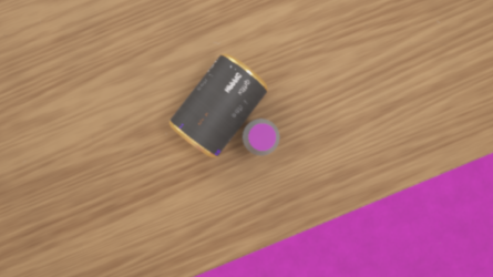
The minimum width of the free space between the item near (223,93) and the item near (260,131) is 0.5 centimeters.
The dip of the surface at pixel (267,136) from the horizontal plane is 0 degrees.
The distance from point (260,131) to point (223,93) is 6.2 centimeters.
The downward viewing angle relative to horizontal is 90 degrees.
